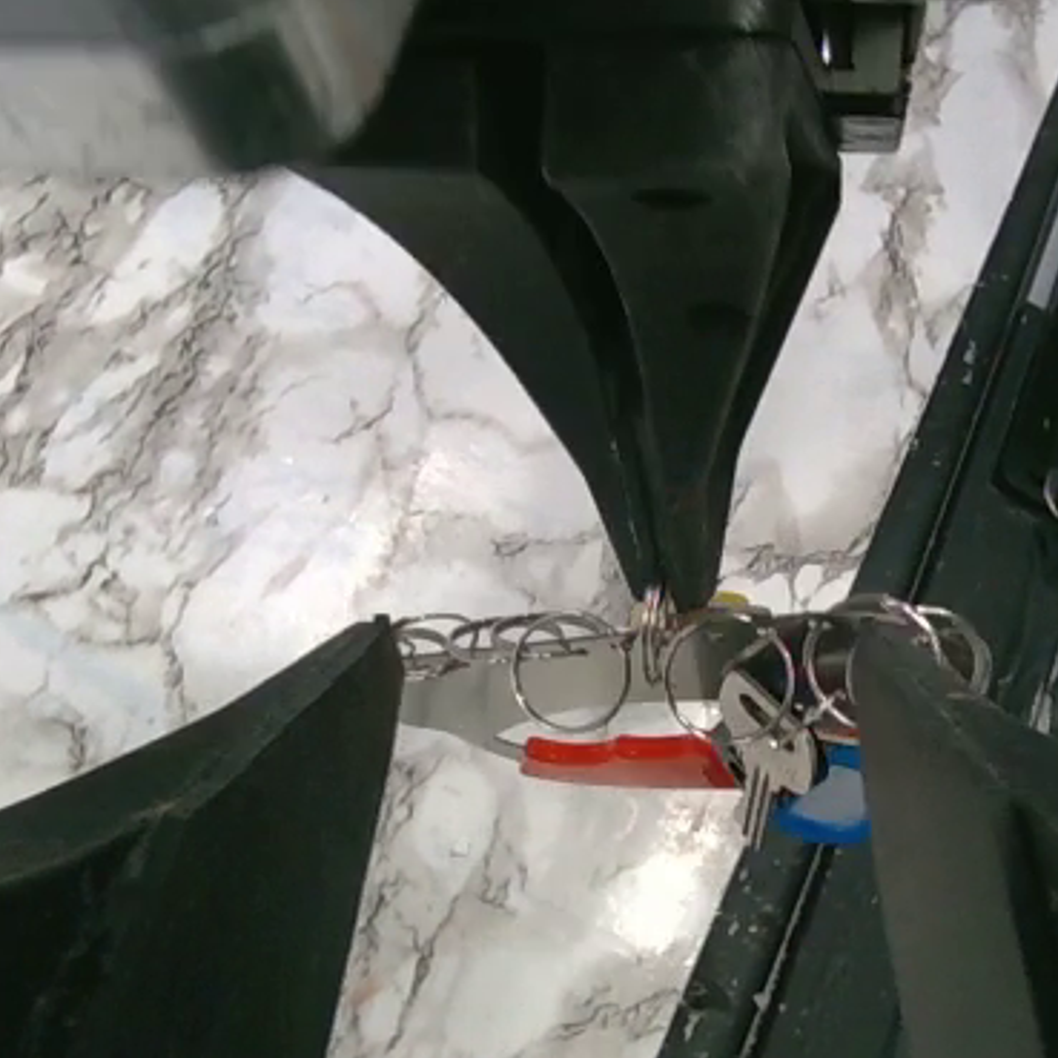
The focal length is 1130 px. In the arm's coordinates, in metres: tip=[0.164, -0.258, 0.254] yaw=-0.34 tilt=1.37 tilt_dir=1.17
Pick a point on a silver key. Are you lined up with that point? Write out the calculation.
Silver key: at (775, 749)
Going straight down, the gripper lands at: (441, 917)
Gap right in the image ≈ 0.042 m
Gap up in the image ≈ 0.005 m
Image right, in the arm's axes = (cos(yaw), sin(yaw)) = (cos(-0.34), sin(-0.34)) = (0.943, -0.333)
Image up, in the arm's axes = (-sin(yaw), cos(yaw)) = (0.333, 0.943)
Move = gap right · image right + gap up · image up = 0.042 · (0.943, -0.333) + 0.005 · (0.333, 0.943) = (0.041, -0.009) m
New position = tip + move = (0.164, -0.258) + (0.041, -0.009) = (0.205, -0.267) m
Distance to move = √(0.041² + (-0.009)²) = 0.042 m
Lined up (within 0.02 m)? 0.042 ≥ 0.02, so no
